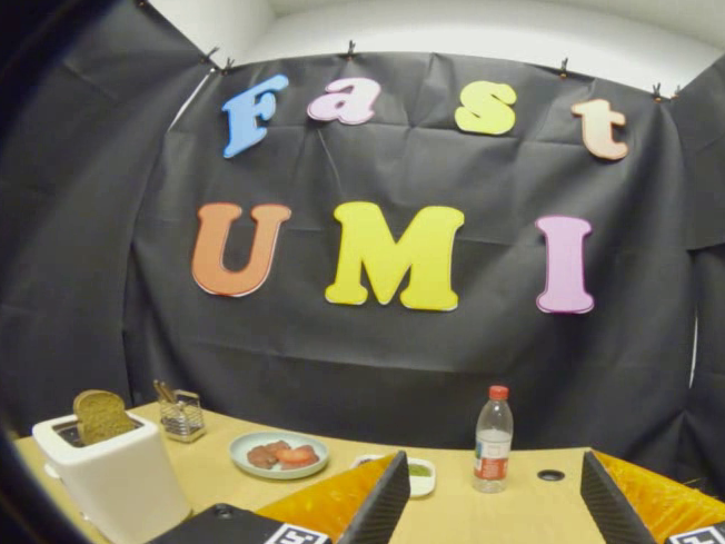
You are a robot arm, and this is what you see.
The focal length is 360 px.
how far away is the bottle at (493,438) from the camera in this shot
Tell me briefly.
Approximately 49.0 cm.

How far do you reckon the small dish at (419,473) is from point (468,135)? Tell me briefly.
I'd say 104.3 cm.

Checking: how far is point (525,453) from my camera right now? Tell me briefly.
I'd say 61.2 cm.

